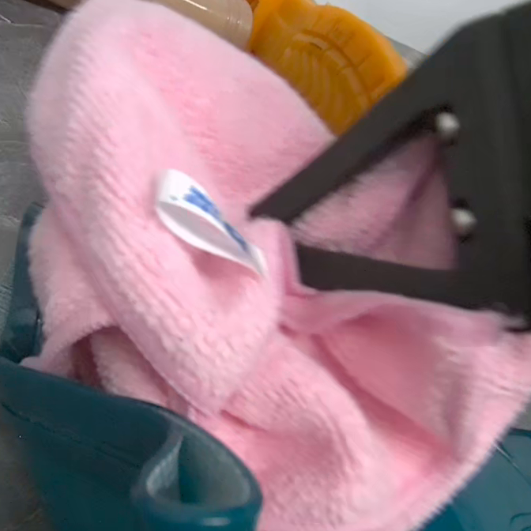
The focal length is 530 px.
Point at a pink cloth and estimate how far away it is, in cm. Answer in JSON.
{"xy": [364, 449], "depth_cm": 12.2}
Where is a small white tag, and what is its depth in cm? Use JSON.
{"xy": [186, 208], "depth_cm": 12.7}
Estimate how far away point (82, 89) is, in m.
0.135
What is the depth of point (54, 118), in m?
0.137
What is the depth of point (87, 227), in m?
0.129
